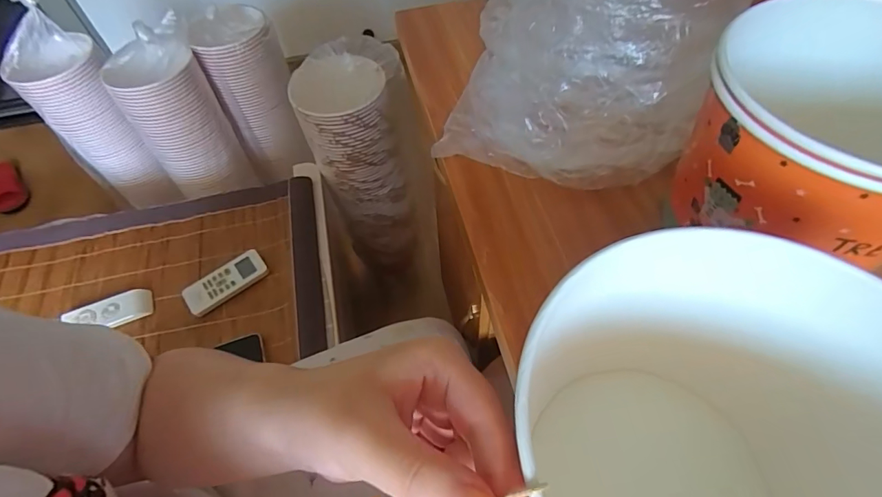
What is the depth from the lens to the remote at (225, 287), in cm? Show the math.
Opposite edges: (187, 306), (264, 260)
True size across the view ≈ 14.6 cm
Apparent size = √((264 − 187)² + (306 − 260)²) = 90 px
Focal length ≈ 440 px
Distance = focal length × true size ÷ apparent size = 440 × 14.6 ÷ 90 = 71.4 cm
